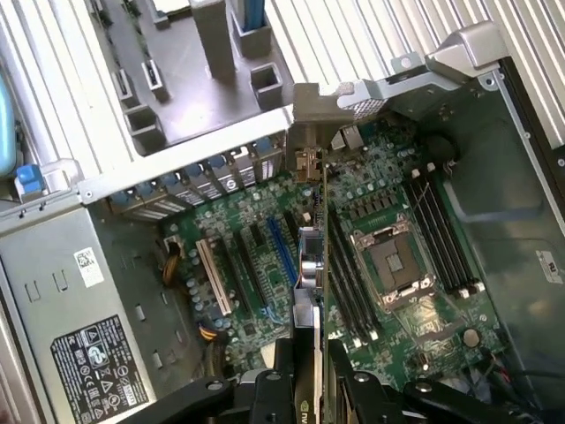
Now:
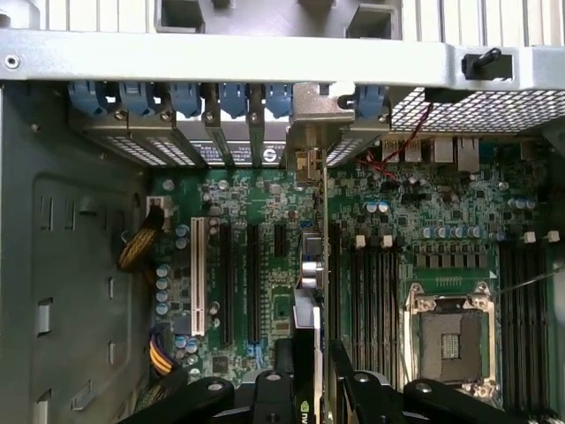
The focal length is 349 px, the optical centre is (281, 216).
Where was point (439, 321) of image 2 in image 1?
[381, 249]
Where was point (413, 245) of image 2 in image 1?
[345, 206]
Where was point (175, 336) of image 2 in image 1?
[213, 321]
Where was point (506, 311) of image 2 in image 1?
[423, 226]
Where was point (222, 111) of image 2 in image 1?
[189, 176]
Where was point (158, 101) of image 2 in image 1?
[154, 183]
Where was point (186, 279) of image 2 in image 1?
[207, 283]
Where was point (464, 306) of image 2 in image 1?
[394, 233]
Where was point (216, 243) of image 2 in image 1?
[218, 252]
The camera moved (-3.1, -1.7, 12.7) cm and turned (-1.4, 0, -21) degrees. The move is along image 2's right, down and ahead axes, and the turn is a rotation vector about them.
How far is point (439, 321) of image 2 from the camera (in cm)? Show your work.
Match in image 1: (381, 249)
Lens distortion: small
Without the rotation = (381, 249) rotated by (1.4, 0, 21) degrees = (364, 274)
Shift in x = 364 - 439 = -75 px
Pixels from centre = 364 - 281 = 83 px
Depth = (focal length * move right - pixels from centre * move ahead) / shift = (349 * (-3.1) - 83 * 12.7) / (-75) = (-1081.9 - 1054.1) / (-75) = -2136 / (-75) = 28.5 cm
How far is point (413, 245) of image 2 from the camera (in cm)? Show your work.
Match in image 1: (345, 206)
Lens distortion: small
Without the rotation = (345, 206) rotated by (1.4, 0, 21) degrees = (346, 221)
Shift in x = 346 - 413 = -67 px
Pixels from centre = 346 - 281 = 65 px
Depth = (focal length * move right - pixels from centre * move ahead) / shift = (349 * (-3.1) - 65 * 12.7) / (-67) = (-1081.9 - 825.5) / (-67) = -1907.4 / (-67) = 28.5 cm
